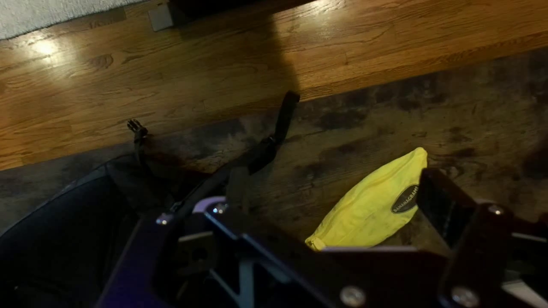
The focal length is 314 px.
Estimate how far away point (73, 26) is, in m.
1.21
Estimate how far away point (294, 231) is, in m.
0.50
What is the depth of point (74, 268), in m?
0.43
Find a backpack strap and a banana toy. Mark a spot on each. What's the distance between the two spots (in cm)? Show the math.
Backpack strap: at (286, 117), depth ~ 46.9 cm
Banana toy: at (364, 205), depth ~ 43.9 cm
Gap in the image plane ~ 16.7 cm
Depth gap = 46.9 - 43.9 = 3.0 cm
Distance = sqrt(gap in the image plane**2 + depth gap**2) = sqrt(16.7**2 + 3.0**2) = 17.0 cm
